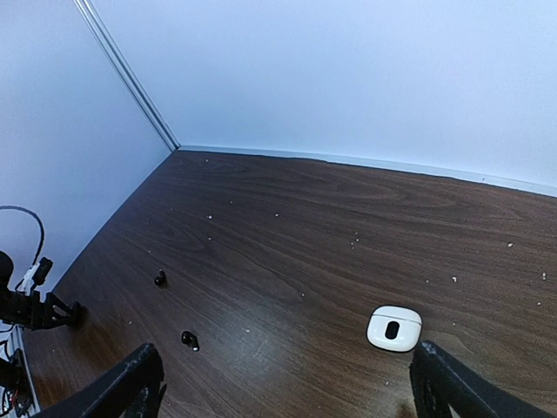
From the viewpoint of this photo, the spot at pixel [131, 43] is 0.597m away.
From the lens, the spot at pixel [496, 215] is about 0.314m away.
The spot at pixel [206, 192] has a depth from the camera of 0.594m.
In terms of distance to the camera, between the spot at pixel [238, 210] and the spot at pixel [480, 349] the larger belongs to the spot at pixel [238, 210].
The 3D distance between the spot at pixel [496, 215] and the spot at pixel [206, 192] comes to 0.518m.
